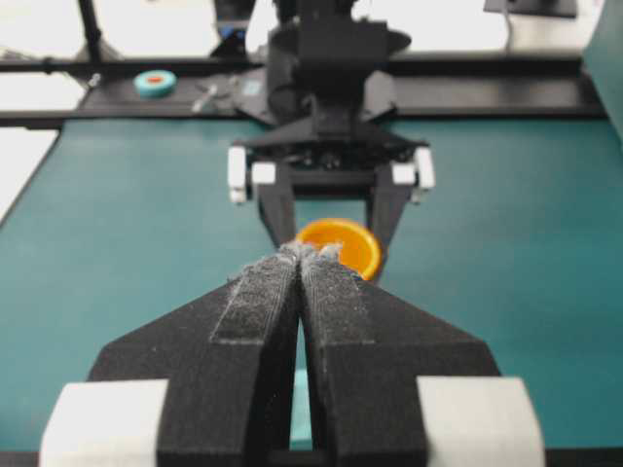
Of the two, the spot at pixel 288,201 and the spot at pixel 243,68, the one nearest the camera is the spot at pixel 288,201.
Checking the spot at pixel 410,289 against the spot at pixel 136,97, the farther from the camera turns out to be the spot at pixel 136,97.
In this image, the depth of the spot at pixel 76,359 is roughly 0.456 metres.
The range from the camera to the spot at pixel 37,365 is 0.450 metres.
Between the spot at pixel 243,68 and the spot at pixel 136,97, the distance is 0.154 metres.
